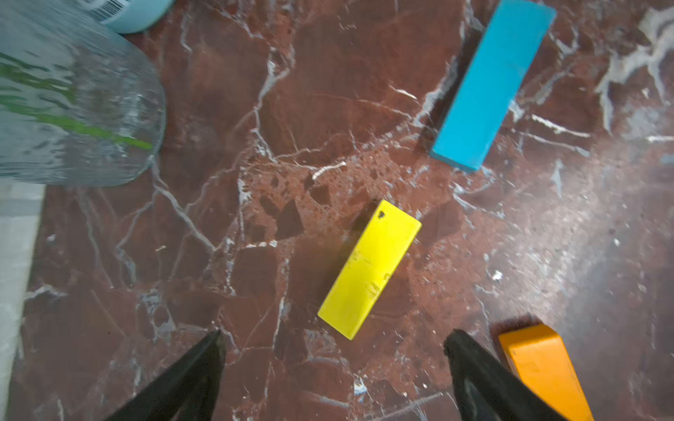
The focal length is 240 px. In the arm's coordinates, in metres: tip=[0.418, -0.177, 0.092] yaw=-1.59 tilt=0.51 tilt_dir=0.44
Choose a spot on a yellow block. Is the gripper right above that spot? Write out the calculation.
Yellow block: pixel (370, 269)
Where the gripper would land: (359, 286)
Gap right in the image ≈ 0.008 m
Gap up in the image ≈ 0.012 m
Image right, in the arm's axes = (cos(yaw), sin(yaw)) = (cos(-1.59), sin(-1.59)) = (-0.019, -1.000)
Image up, in the arm's axes = (-sin(yaw), cos(yaw)) = (1.000, -0.019)
Move = gap right · image right + gap up · image up = 0.008 · (-0.019, -1.000) + 0.012 · (1.000, -0.019) = (0.012, -0.008) m
Target = tip + move = (0.418, -0.177) + (0.012, -0.008) = (0.430, -0.185) m
Distance to move = √(0.012² + (-0.008)²) = 0.014 m
Lined up (within 0.02 m)? 0.014 < 0.02, so yes
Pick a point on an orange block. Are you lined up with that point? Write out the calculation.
Orange block: pixel (540, 372)
Where the gripper would land: (359, 286)
Gap right in the image ≈ 0.106 m
Gap up in the image ≈ -0.040 m
Image right, in the arm's axes = (cos(yaw), sin(yaw)) = (cos(-1.59), sin(-1.59)) = (-0.019, -1.000)
Image up, in the arm's axes = (-sin(yaw), cos(yaw)) = (1.000, -0.019)
Move = gap right · image right + gap up · image up = 0.106 · (-0.019, -1.000) + (-0.040) · (1.000, -0.019) = (-0.042, -0.105) m
Target = tip + move = (0.418, -0.177) + (-0.042, -0.105) = (0.376, -0.282) m
Distance to move = √((-0.042)² + (-0.105)²) = 0.113 m
Lined up (within 0.02 m)? 0.113 ≥ 0.02, so no
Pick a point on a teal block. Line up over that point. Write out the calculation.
Teal block: pixel (489, 87)
Where the gripper would land: (359, 286)
Gap right in the image ≈ 0.077 m
Gap up in the image ≈ 0.116 m
Image right, in the arm's axes = (cos(yaw), sin(yaw)) = (cos(-1.59), sin(-1.59)) = (-0.019, -1.000)
Image up, in the arm's axes = (-sin(yaw), cos(yaw)) = (1.000, -0.019)
Move = gap right · image right + gap up · image up = 0.077 · (-0.019, -1.000) + 0.116 · (1.000, -0.019) = (0.115, -0.079) m
Target = tip + move = (0.418, -0.177) + (0.115, -0.079) = (0.533, -0.256) m
Distance to move = √(0.115² + (-0.079)²) = 0.140 m
Already lined up (within 0.02 m)? 0.140 ≥ 0.02, so no
